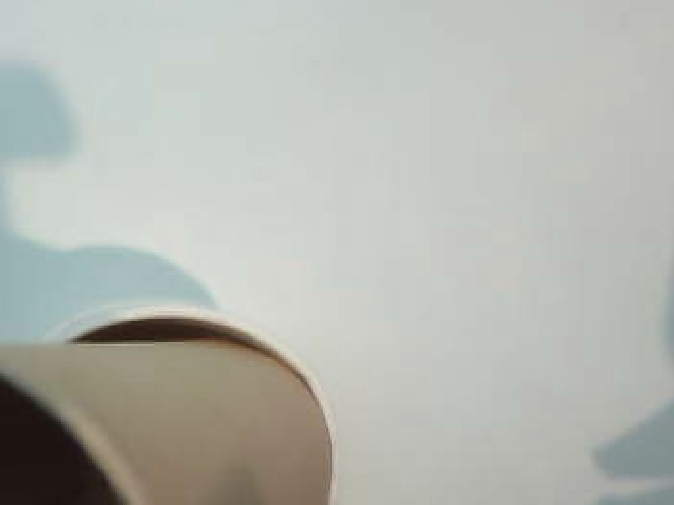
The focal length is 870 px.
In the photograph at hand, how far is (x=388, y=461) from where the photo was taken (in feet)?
0.996

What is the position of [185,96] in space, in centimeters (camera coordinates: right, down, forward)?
(-5.0, -5.1, 28.6)

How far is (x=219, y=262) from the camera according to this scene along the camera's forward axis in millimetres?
287

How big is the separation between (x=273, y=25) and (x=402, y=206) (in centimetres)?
7.6

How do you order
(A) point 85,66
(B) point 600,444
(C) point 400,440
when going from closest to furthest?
1. (A) point 85,66
2. (C) point 400,440
3. (B) point 600,444

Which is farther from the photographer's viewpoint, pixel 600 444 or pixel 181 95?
pixel 600 444

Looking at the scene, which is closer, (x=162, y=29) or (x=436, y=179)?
(x=162, y=29)

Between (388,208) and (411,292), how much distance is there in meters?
0.031

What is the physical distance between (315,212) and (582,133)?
111 mm

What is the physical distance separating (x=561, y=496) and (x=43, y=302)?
19.9 centimetres

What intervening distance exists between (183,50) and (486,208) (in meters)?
0.122

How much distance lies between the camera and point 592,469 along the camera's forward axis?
33.0 cm

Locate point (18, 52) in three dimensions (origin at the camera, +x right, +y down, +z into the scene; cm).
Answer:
(-9.9, -6.2, 26.9)

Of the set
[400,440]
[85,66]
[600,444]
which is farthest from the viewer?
[600,444]

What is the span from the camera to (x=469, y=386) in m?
0.316

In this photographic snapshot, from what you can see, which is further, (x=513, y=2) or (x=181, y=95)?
(x=513, y=2)

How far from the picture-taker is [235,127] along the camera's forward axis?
29.2 centimetres

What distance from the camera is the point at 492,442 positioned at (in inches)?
12.50

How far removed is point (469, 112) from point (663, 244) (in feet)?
0.313

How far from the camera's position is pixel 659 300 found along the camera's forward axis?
344mm

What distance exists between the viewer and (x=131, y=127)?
280 mm

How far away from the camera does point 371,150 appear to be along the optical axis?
0.308 meters

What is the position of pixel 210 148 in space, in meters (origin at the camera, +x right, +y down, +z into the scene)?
(-0.042, -0.034, 0.288)
